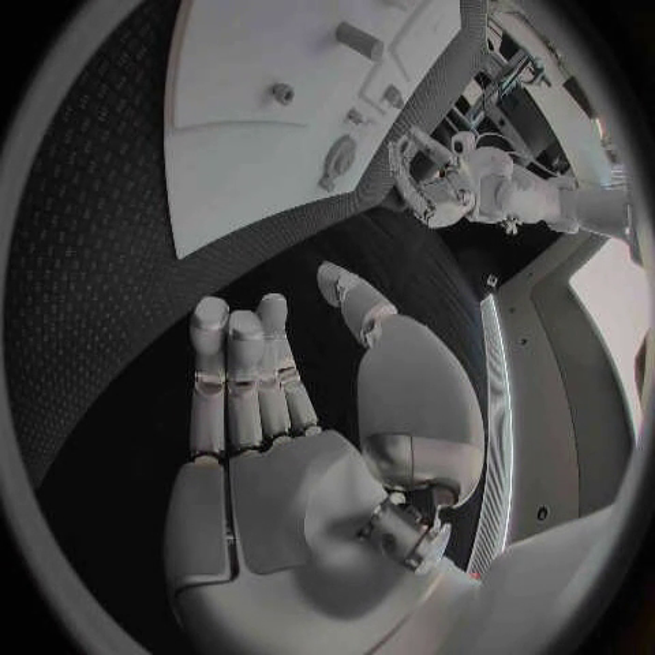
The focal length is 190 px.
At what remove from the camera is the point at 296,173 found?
207 millimetres

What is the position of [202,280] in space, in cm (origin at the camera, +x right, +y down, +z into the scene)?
(-15.9, -5.0, 21.2)

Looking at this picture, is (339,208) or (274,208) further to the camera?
(339,208)

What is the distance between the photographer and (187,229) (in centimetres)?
13.8

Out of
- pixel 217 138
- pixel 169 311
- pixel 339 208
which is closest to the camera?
pixel 217 138

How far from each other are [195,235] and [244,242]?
0.087m

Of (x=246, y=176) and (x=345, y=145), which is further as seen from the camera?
(x=345, y=145)

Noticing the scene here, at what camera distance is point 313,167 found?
22.0 centimetres

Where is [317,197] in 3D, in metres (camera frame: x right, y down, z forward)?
(-0.009, -0.183, 0.294)

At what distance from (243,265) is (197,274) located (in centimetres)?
8.3

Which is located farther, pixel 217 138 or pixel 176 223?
pixel 176 223

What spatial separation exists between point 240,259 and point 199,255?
0.256 ft

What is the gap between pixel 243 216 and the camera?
19.3 cm

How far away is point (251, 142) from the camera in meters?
0.125

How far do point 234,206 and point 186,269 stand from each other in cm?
8.1

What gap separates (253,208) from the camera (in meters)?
0.196

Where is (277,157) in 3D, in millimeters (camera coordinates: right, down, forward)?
(-48, -146, 163)

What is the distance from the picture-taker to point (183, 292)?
0.194m

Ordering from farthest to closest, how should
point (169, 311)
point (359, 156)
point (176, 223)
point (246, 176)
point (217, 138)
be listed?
point (359, 156) > point (169, 311) > point (246, 176) > point (176, 223) > point (217, 138)

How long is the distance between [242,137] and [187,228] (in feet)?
0.274

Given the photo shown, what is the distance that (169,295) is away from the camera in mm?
174

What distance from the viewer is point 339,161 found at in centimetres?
23.2

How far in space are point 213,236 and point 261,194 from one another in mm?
68
